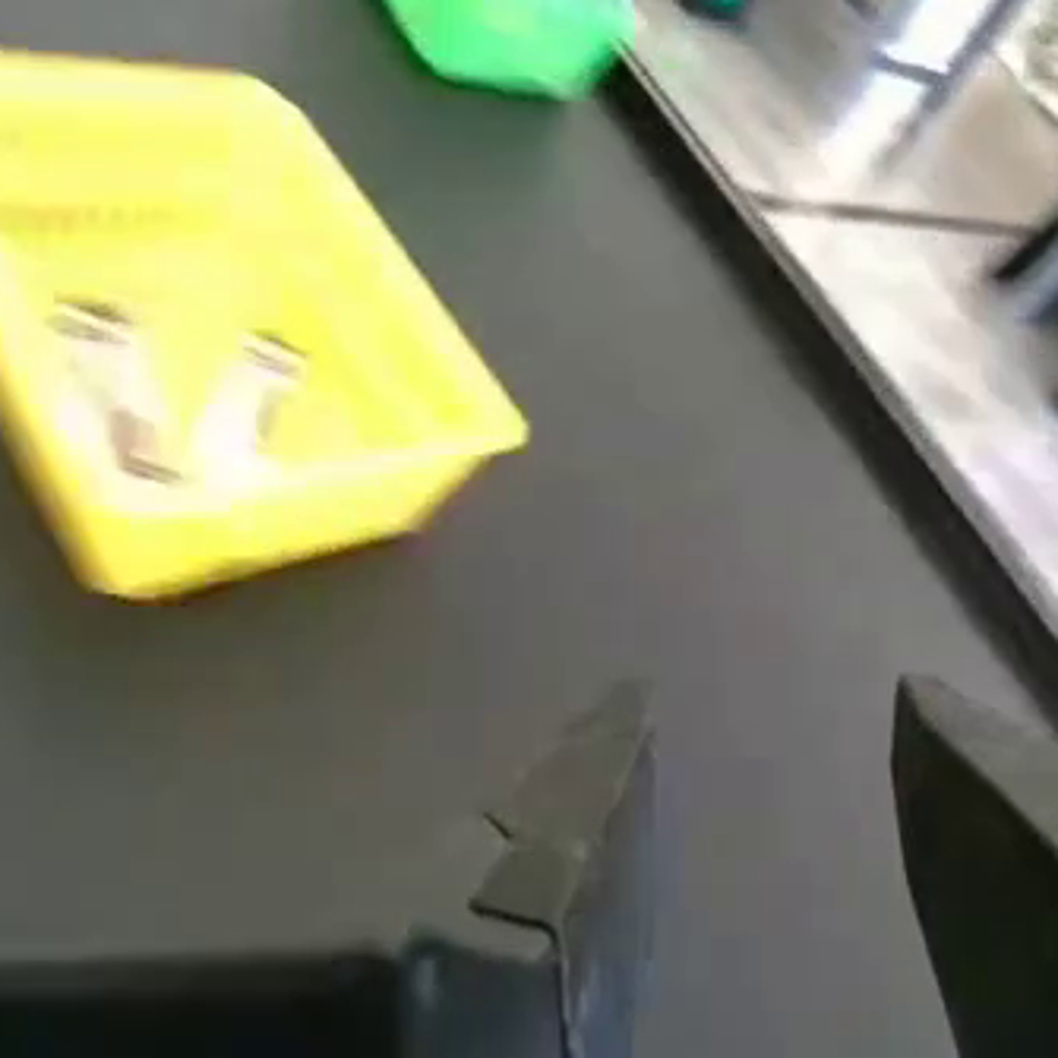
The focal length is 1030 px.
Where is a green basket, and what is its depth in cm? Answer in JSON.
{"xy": [547, 48], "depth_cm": 51.5}
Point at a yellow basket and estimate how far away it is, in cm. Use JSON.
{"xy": [238, 390], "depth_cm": 31.3}
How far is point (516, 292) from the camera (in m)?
0.433
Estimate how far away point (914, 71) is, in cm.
353.9
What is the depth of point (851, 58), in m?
3.427
